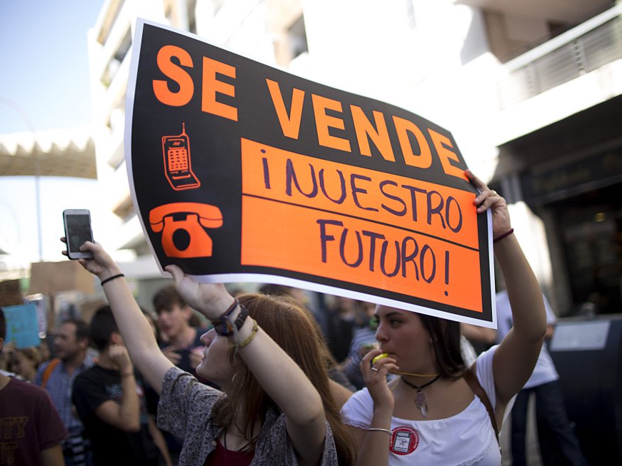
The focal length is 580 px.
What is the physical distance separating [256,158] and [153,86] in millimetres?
350

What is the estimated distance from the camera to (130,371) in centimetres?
329

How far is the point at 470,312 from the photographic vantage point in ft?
6.31

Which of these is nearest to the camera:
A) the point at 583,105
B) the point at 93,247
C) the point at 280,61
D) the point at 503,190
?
the point at 93,247

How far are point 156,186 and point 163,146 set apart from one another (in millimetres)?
112

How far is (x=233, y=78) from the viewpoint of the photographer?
5.80 feet

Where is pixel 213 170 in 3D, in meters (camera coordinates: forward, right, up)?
(1.59, -0.27, 0.17)

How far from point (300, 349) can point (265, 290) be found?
3.99 ft

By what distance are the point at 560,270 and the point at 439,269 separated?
38.4 ft

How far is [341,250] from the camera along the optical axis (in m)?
1.72

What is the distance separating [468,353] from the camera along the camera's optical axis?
3.43 meters

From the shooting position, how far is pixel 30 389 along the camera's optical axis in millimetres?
2683

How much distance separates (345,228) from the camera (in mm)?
1766

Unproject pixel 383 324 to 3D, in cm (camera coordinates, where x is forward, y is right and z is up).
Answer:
(233, 29, -37)

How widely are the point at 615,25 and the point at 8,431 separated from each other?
10.7m

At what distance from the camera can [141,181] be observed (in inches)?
62.2

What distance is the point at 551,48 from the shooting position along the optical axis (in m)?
10.9

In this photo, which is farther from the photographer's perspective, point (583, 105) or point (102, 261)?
point (583, 105)

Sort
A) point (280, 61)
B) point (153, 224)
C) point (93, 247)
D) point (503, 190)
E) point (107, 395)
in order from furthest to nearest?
point (280, 61)
point (503, 190)
point (107, 395)
point (93, 247)
point (153, 224)

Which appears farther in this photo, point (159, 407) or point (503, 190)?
point (503, 190)

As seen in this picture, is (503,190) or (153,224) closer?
(153,224)

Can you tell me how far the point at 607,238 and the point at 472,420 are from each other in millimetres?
11199

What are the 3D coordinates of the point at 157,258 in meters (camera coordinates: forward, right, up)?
(1.59, -0.42, -0.07)
